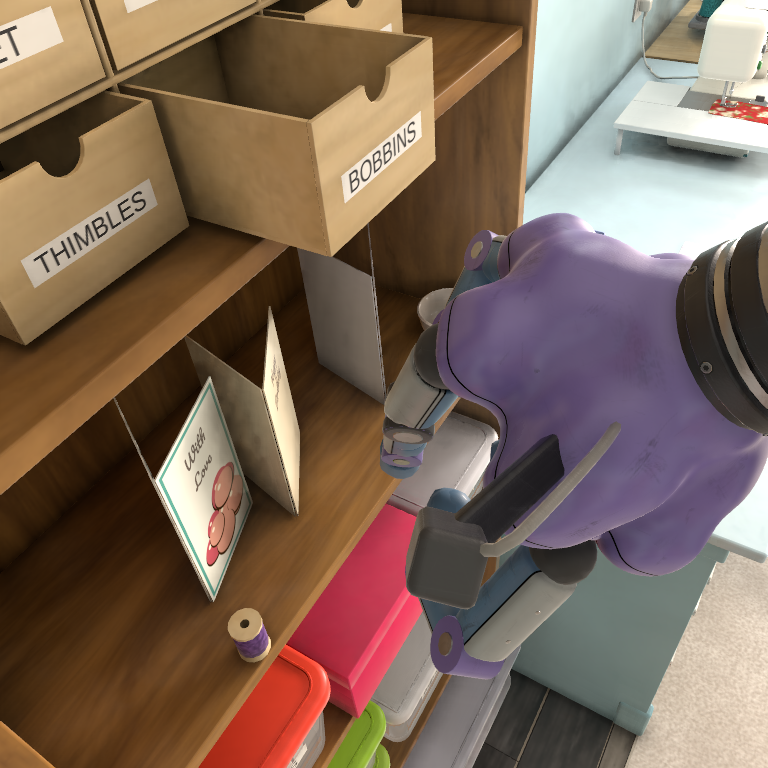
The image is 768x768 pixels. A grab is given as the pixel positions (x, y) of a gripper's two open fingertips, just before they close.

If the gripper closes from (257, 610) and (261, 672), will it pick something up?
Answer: Yes

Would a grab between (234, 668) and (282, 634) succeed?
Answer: Yes

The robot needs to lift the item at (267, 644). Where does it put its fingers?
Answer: [[225, 656], [279, 627]]

